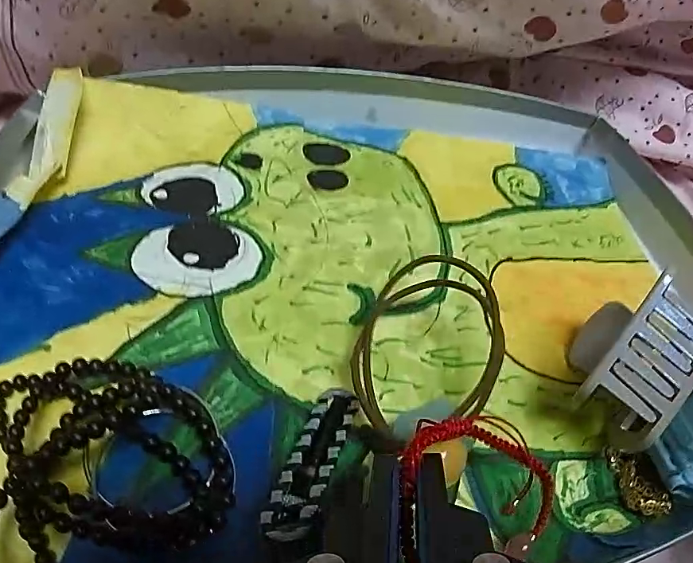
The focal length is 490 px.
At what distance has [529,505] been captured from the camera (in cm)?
13.4

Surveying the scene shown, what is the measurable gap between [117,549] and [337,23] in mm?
245

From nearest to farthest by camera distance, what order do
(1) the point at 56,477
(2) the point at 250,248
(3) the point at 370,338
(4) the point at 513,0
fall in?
(1) the point at 56,477 → (3) the point at 370,338 → (2) the point at 250,248 → (4) the point at 513,0

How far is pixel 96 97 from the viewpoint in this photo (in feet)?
0.71

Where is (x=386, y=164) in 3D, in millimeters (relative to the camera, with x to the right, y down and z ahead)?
(20, -61, 249)

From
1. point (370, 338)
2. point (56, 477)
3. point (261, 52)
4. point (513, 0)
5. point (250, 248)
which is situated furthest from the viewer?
point (261, 52)

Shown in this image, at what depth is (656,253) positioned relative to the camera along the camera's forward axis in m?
0.24

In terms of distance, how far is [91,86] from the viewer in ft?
0.70

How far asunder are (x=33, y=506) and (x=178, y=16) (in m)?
0.22

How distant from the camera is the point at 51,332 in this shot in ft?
0.51

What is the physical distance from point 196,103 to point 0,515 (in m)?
0.21

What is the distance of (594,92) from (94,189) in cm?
33.3

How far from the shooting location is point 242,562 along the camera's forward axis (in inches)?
4.47

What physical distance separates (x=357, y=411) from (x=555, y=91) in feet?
0.97

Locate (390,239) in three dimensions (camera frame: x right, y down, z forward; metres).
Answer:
(0.019, -0.018, 0.211)

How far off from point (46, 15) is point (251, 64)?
4.77 inches

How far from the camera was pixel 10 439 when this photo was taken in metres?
0.12

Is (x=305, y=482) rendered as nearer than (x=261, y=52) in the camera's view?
Yes

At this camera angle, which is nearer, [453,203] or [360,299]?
[360,299]

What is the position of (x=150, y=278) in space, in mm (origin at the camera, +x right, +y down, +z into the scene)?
(-76, -3, 179)

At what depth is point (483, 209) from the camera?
23.5 centimetres

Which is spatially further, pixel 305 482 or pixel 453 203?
pixel 453 203

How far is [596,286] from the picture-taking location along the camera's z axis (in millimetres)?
212
